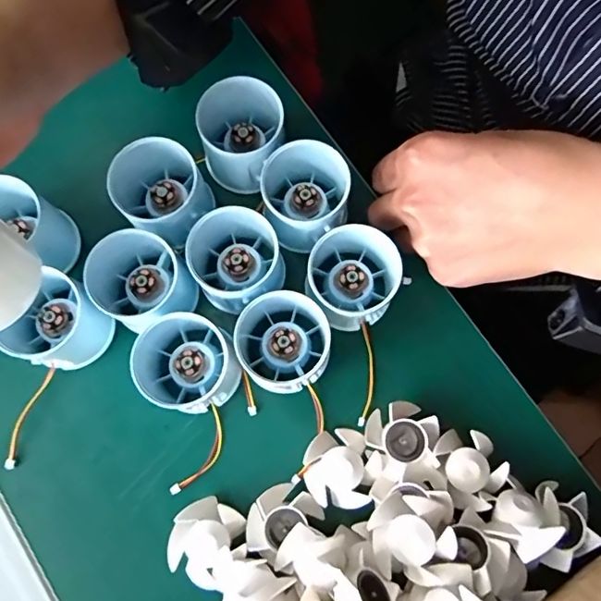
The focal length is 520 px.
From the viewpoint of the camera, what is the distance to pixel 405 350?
1.063 ft

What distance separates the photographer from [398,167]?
29.0 centimetres

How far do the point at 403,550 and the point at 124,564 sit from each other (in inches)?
6.38

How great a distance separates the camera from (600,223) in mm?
237

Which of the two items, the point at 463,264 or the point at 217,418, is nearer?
the point at 463,264

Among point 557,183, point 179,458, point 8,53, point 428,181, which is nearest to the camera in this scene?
point 8,53

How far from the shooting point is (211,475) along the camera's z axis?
30.8 centimetres

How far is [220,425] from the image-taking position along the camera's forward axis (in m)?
0.314

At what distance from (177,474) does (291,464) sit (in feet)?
0.225

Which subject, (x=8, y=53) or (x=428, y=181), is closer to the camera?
(x=8, y=53)

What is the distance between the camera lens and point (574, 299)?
279 millimetres

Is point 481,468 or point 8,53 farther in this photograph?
point 481,468

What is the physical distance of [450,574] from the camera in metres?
0.263

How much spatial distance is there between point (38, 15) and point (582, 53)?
0.370 metres

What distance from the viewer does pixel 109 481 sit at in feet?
1.017

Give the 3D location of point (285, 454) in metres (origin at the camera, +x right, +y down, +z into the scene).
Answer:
(-0.009, 0.093, 0.311)

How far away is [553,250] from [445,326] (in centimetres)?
9.4

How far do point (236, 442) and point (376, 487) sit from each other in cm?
8.7

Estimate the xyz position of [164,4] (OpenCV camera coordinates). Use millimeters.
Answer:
(-66, -144, 251)

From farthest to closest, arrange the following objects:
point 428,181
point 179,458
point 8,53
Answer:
point 179,458 → point 428,181 → point 8,53

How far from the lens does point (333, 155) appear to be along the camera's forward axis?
0.978 feet

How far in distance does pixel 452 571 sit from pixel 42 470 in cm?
24.0

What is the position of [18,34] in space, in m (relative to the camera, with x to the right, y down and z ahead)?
(-0.117, -0.110, 0.214)
